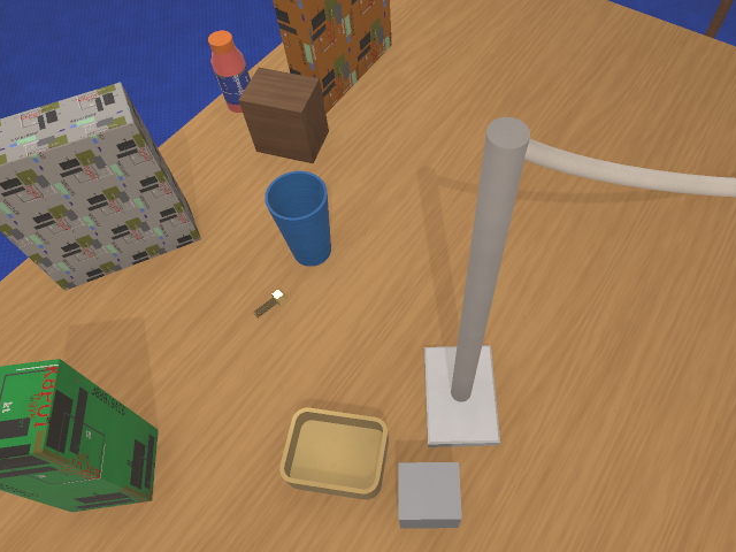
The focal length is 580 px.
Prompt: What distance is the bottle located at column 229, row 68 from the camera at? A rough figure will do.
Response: Approximately 30 inches

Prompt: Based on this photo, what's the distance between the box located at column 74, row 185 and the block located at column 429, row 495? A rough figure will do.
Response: Approximately 18 inches

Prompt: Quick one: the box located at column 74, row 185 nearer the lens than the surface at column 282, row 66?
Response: Yep

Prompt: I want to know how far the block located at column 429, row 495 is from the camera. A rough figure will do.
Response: Approximately 20 inches

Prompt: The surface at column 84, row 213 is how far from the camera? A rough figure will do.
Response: Approximately 25 inches

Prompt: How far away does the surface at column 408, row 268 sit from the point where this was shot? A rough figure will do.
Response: Approximately 27 inches

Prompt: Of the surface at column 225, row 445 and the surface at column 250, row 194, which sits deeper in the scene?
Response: The surface at column 250, row 194

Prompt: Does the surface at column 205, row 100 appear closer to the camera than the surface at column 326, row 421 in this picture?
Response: Nope

